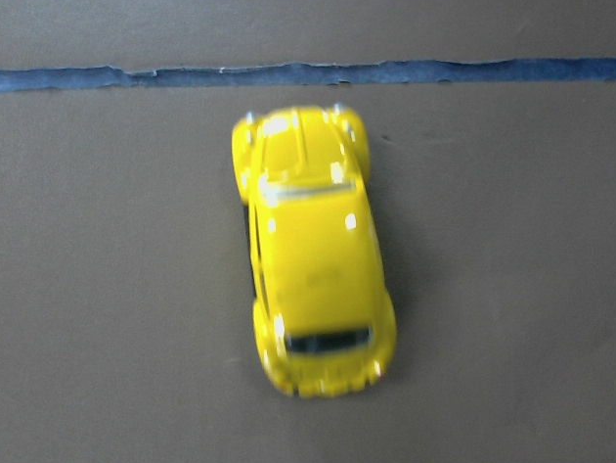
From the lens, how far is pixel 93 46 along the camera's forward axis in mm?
181

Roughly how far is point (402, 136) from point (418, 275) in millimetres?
55

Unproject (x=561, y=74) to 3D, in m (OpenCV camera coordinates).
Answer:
(0.104, -0.064, 0.185)

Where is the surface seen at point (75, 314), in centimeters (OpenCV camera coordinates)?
(-8.4, 3.0, 16.5)

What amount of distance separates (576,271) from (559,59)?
0.087 m

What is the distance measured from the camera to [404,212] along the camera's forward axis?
0.175 metres

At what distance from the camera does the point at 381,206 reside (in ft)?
0.573

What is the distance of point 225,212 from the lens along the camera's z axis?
17.2 cm

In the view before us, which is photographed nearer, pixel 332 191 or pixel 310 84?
pixel 332 191

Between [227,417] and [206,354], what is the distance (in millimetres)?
23

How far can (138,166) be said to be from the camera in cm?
17.4

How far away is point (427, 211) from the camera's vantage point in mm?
175

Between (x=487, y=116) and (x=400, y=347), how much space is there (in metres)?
0.097

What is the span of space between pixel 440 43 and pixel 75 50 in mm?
146

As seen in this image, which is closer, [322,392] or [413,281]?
[322,392]

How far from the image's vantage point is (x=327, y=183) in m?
0.141

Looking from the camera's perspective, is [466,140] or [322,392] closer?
[322,392]

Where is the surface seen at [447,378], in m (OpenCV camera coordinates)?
(0.051, 0.054, 0.166)

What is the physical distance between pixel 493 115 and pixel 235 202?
0.108m

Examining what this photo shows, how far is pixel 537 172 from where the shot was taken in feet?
0.586

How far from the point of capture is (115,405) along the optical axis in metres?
0.161
